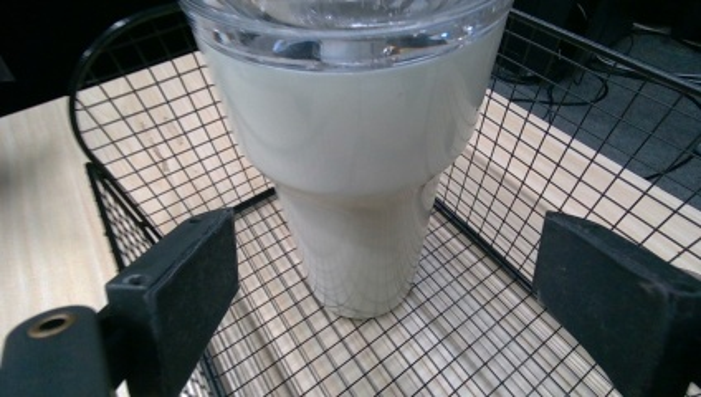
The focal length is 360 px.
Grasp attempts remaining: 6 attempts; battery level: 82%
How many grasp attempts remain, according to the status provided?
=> There are 6 grasp attempts remaining.
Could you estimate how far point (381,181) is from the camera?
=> 114 mm
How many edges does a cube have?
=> Twelve edges.
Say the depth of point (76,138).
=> 193 mm
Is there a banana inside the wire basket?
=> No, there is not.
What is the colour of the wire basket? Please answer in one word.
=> Black
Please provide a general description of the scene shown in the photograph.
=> A pale tumbler with a clear lid stands inside a black wire basket on a light wooden surface. Two dark gripper fingers extend into view from the left and right. Some cables are visible on a dark floor in the background.
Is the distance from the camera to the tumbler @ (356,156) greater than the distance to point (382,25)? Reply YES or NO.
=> YES
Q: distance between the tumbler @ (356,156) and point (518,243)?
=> 219 mm
